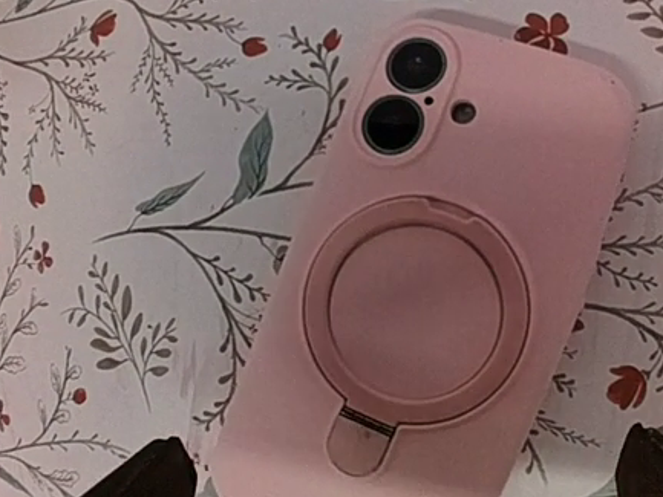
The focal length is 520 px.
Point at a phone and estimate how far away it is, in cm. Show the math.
Location: (421, 311)
Opposite edges: (290, 246), (560, 353)
Size in the image = sqrt((560 - 290)^2 + (353 - 246)^2) = 290 px
Actual size ≈ 7.4 cm
Distance = focal length * actual size / size in the image = 520 * 7.4 / 290 = 13.3 cm
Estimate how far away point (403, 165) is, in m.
0.132
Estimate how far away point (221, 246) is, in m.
0.153
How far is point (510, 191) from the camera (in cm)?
12.5
